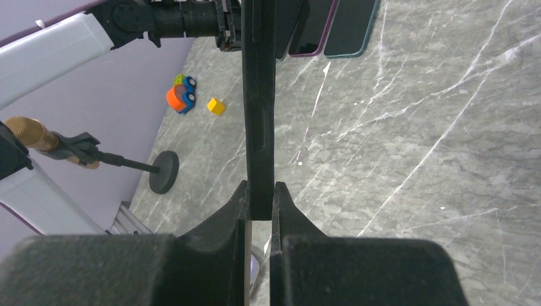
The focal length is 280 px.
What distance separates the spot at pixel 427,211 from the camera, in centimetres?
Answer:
around 30.5 cm
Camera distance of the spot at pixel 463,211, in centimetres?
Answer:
around 28.5 cm
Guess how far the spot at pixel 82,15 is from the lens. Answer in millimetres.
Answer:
around 364 mm
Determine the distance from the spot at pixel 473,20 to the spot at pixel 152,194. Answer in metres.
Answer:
around 0.717 m
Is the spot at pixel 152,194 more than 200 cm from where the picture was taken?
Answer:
no
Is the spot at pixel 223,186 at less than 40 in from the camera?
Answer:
yes
